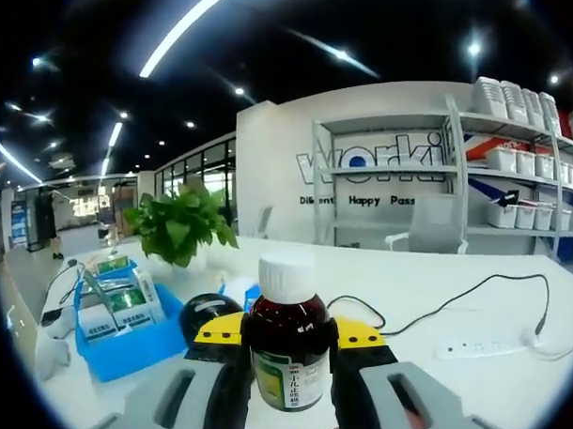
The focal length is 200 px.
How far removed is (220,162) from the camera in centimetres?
442.2

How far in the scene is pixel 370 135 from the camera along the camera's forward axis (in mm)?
2196

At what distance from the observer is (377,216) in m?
2.268

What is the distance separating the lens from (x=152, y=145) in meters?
4.351

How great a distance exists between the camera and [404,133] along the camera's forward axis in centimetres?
195.7

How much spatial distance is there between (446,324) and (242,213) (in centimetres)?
327.8

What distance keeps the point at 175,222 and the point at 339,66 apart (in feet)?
9.020

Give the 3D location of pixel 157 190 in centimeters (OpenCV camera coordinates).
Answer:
(-455.1, -89.1, 590.8)

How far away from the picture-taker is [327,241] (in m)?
2.532

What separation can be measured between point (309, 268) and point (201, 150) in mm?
5596

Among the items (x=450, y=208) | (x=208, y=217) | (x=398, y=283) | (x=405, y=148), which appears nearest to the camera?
(x=398, y=283)

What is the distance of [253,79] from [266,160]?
1318mm

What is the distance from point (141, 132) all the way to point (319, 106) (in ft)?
13.381

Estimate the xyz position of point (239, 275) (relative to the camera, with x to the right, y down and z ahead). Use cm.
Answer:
(-15.6, 19.8, 61.5)

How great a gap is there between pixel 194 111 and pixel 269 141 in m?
1.792

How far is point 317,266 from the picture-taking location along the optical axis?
66.7cm

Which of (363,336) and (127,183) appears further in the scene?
(127,183)

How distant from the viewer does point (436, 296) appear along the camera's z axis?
35.4cm

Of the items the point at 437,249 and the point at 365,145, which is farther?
the point at 365,145

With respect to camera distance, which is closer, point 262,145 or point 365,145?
point 365,145

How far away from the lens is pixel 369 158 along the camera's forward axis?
225.2cm

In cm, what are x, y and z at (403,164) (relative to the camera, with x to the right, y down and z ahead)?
(138.5, -60.9, 203.0)

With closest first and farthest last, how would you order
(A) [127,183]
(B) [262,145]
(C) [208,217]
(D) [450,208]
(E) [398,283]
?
1. (E) [398,283]
2. (C) [208,217]
3. (D) [450,208]
4. (B) [262,145]
5. (A) [127,183]
